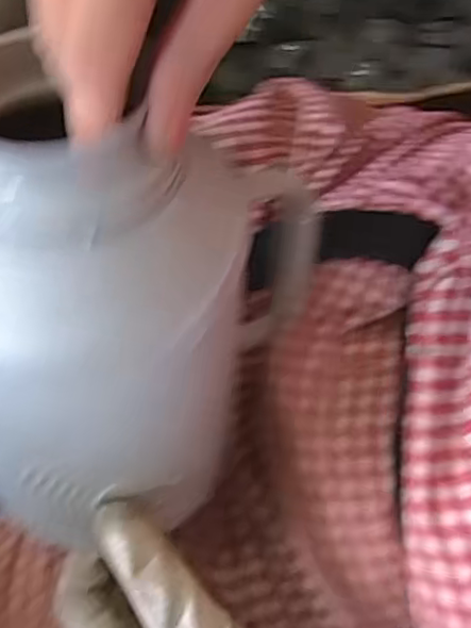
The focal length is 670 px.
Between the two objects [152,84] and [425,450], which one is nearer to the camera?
[152,84]

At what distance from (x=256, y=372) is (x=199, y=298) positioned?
0.188 meters

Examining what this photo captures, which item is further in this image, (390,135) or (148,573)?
(390,135)

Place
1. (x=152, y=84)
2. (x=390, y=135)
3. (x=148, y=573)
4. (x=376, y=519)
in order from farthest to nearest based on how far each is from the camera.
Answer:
(x=390, y=135)
(x=376, y=519)
(x=148, y=573)
(x=152, y=84)

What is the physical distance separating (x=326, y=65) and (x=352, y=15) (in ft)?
0.214

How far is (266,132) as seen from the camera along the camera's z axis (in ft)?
1.336

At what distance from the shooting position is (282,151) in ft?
1.340

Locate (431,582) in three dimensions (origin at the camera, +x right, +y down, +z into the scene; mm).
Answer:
(71, 98, 297)

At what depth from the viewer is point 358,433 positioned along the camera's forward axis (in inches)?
12.82

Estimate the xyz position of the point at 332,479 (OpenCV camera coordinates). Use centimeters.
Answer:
(4.0, 6.9, 32.7)

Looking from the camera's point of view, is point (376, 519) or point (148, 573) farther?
point (376, 519)

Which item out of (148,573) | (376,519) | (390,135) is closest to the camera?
(148,573)

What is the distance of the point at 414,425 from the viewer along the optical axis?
0.296 m

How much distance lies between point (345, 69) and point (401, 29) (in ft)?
0.252

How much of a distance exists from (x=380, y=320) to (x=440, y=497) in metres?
0.089

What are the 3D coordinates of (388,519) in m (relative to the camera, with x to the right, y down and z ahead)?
(0.062, 0.083, 0.323)

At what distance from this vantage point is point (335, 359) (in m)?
0.338

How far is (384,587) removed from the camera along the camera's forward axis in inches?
12.88

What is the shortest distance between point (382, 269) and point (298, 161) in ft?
0.311

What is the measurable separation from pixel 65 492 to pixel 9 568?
10.7 centimetres

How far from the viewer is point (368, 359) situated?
339mm

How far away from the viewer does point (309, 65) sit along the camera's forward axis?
2.074 feet

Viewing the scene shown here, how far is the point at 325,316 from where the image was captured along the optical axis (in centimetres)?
34.8
